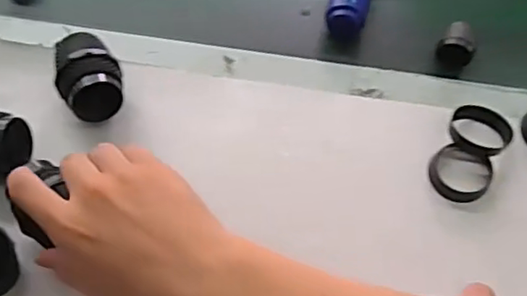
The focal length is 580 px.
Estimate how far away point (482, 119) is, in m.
0.409
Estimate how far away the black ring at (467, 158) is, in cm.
40.7
